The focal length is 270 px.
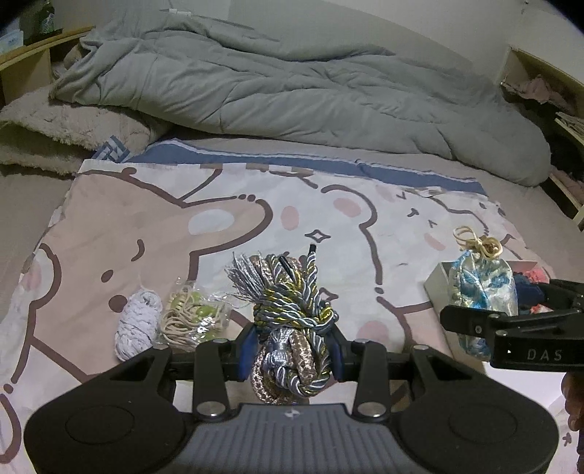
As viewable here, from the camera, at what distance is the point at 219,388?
7.1 centimetres

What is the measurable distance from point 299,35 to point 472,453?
1.166 metres

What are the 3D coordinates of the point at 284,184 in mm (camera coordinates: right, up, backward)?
(-13, 136, -445)

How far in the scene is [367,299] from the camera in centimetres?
33.9

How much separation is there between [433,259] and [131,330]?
0.441 meters

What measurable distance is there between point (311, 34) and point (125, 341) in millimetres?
1127

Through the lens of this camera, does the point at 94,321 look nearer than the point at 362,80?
Yes

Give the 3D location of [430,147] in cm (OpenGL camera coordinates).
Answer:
(42.2, 36.1, -69.4)

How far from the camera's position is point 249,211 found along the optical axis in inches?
15.73

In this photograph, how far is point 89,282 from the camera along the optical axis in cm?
28.2

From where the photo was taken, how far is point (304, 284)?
0.144m

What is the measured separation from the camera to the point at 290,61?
713mm

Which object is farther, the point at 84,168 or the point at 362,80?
the point at 362,80

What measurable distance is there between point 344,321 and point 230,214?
0.729 feet

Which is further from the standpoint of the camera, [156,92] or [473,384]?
[156,92]

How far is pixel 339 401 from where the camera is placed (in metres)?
0.245

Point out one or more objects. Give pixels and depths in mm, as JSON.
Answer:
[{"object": "flat cotton sheet", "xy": [219, 219], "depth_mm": 384}, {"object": "small white yarn skein", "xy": [137, 325], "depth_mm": 234}, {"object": "rumpled grey quilted duvet", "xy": [292, 91], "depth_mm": 581}]

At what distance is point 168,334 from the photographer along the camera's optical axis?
0.762 ft
